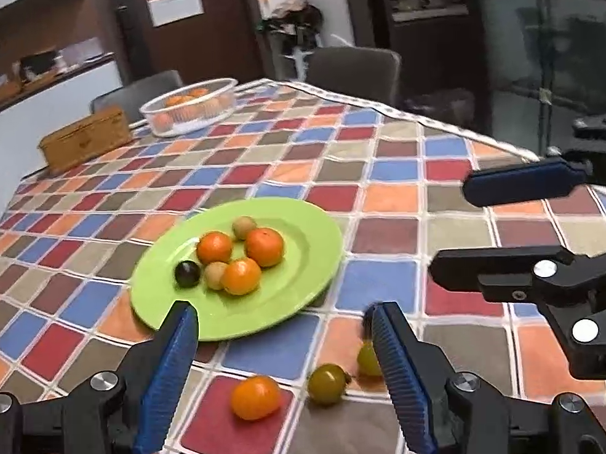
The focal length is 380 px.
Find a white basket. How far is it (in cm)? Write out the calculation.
Location: (167, 121)
Edges: (148, 122), (234, 93)
Apparent size = √((234 - 148)² + (122 - 93)²) = 91 px
Actual size ≈ 22.4 cm
Distance from the camera = focal length × actual size / apparent size = 380 × 22.4 / 91 = 93.5 cm
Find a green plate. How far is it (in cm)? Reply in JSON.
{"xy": [290, 284], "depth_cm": 33.2}
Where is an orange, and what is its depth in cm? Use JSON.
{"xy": [256, 398], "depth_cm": 22.3}
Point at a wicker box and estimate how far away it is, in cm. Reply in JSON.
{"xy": [103, 132], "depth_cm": 89.2}
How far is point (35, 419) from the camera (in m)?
0.063
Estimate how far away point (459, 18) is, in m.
2.157
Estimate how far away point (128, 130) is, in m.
0.926
